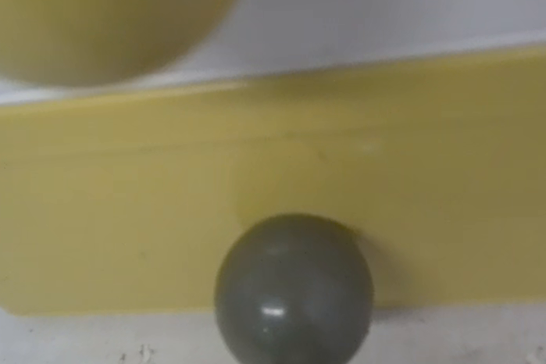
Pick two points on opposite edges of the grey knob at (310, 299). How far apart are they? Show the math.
True span ≈ 2.7 cm
Opposite edges: (215, 299), (372, 299)
Span in the image = 372 - 215 = 157 px
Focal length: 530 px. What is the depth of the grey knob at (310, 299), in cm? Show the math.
Distance = focal length * true span / span in the image = 530 * 2.7 / 157 = 9.1 cm
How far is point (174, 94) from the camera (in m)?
0.070
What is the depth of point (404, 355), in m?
0.125
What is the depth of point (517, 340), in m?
0.122
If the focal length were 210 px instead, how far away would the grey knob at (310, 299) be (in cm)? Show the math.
Distance = focal length * true span / span in the image = 210 * 2.7 / 157 = 3.6 cm
